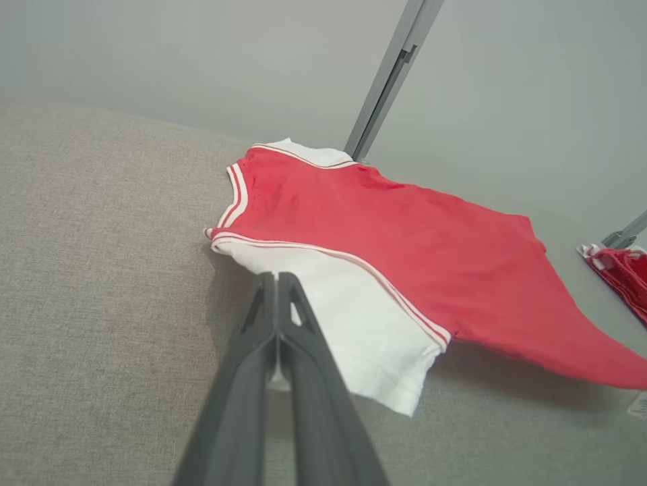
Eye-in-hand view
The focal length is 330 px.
So how far away from us is the garment at x=427, y=235 in this picture? Answer in millimetres. Tell me briefly.
Approximately 400 millimetres.
Range to point x=250, y=17? Answer in millimetres. Answer in a sentence.
Point x=250, y=17 sits about 635 millimetres away.
Point x=117, y=91 is less than 1000 millimetres from camera, true?
yes
Give me the range from the camera to point x=191, y=250. Answer in millimetres. Tell me briefly.
279 millimetres from the camera.
Compare the depth of point x=192, y=312 and point x=532, y=418. Which is farther? Tell me briefly.
Point x=532, y=418, I'd say.
Point x=7, y=35 vs point x=5, y=256: is the first one farther from the camera?
yes
